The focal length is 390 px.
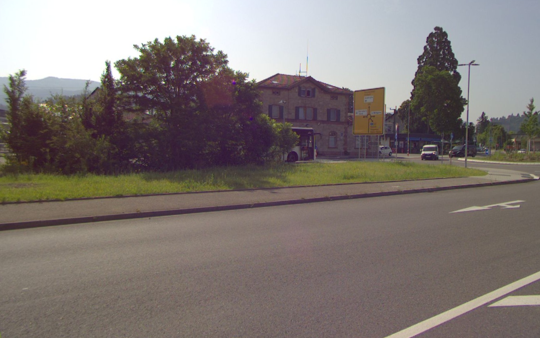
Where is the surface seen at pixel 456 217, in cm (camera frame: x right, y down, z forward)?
(429, 106, 894)

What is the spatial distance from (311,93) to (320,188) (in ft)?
135

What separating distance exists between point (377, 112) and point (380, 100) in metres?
0.88

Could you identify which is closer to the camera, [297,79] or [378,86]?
[378,86]

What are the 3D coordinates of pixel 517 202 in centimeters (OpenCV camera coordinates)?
(759, 97, 1185)

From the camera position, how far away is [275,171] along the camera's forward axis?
1706 cm

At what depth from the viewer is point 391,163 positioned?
25.9m

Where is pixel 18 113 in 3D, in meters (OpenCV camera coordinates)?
(-10.35, -2.18, 15.78)

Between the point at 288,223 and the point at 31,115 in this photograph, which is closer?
the point at 288,223

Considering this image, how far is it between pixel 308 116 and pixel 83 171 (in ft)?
137

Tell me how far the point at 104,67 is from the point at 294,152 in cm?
1777

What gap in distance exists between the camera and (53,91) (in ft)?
61.1

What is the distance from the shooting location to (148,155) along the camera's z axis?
19591mm

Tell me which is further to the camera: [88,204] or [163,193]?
[163,193]

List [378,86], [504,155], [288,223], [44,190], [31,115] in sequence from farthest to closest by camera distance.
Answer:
[504,155], [378,86], [31,115], [44,190], [288,223]

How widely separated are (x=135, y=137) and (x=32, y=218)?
1091 cm

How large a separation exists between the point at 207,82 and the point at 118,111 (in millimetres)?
4670

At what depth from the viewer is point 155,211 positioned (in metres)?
9.17

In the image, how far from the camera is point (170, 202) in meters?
9.84

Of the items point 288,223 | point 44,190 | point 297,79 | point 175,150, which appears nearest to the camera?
point 288,223

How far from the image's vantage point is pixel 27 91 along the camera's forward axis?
1801cm

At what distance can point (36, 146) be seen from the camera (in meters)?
15.5

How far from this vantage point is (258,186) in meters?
13.2
